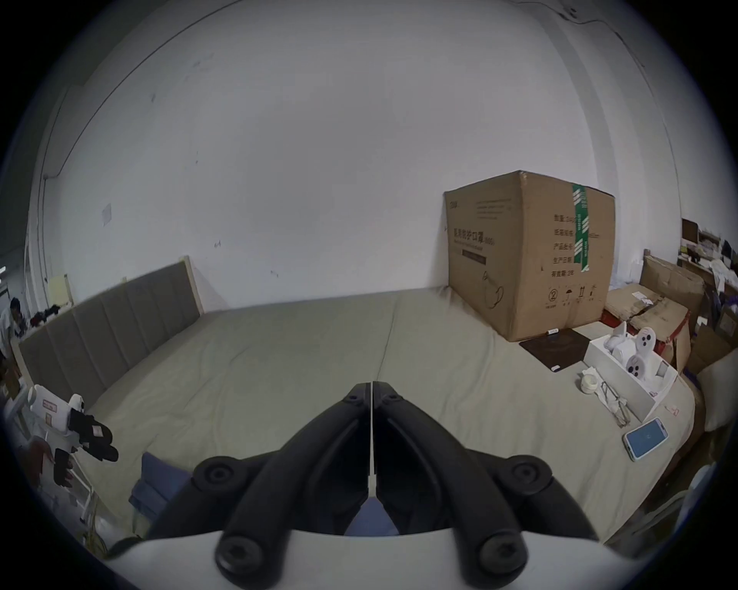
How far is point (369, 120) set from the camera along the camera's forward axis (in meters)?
0.862

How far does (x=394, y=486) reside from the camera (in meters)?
0.073

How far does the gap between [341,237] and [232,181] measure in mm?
699

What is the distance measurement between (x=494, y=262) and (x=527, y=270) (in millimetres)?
152

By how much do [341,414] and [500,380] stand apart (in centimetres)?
49.9

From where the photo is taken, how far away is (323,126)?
86.4 centimetres

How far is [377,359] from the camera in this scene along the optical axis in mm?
583

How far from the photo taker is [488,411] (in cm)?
35.5

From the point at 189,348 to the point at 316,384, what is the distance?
65.2 centimetres

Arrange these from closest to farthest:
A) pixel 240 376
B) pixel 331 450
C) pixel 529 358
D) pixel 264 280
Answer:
pixel 331 450
pixel 529 358
pixel 240 376
pixel 264 280

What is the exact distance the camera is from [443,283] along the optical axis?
1.150 meters

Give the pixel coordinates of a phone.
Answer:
(645, 436)

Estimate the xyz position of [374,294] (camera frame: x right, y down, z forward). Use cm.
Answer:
(2.9, -0.4, 110.3)

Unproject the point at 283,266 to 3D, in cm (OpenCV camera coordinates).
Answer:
(-45.5, -15.4, 109.5)

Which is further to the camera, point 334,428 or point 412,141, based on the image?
point 412,141

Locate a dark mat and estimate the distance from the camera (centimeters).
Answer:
(554, 350), 47.0 centimeters

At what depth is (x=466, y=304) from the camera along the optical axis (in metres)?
0.869

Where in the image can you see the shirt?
(161, 483)

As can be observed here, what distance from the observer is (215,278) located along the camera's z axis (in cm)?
109.8

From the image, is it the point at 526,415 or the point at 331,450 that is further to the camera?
the point at 526,415
